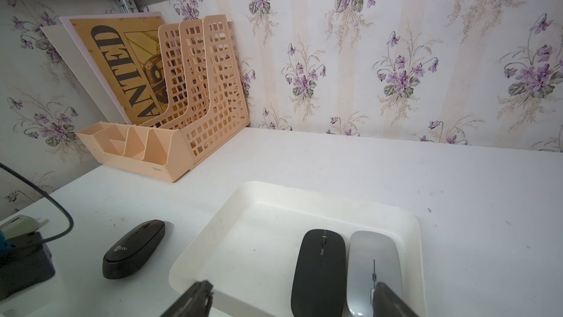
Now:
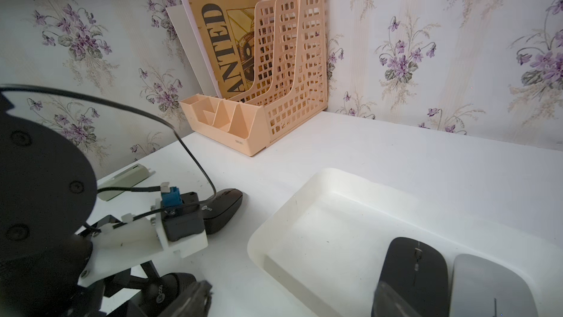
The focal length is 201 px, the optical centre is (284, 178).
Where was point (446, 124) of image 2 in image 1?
[344, 129]
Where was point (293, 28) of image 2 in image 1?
[203, 51]
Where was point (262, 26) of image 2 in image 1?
[170, 49]
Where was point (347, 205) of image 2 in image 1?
[270, 211]
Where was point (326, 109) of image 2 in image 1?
[249, 124]
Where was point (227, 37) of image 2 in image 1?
[129, 60]
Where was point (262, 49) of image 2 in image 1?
[173, 71]
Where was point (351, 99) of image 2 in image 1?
[269, 114]
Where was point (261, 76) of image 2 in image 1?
[177, 98]
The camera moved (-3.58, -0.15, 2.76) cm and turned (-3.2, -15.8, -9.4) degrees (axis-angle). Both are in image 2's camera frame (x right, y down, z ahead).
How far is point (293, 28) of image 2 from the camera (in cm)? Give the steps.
Match in image 1: (203, 51)
Lens distortion: small, but non-square pixels can throw off triangulation
Estimated depth: about 56.8 cm
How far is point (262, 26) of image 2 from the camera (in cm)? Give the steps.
Match in image 1: (170, 49)
Lens distortion: small, but non-square pixels can throw off triangulation
Estimated depth: about 57.6 cm
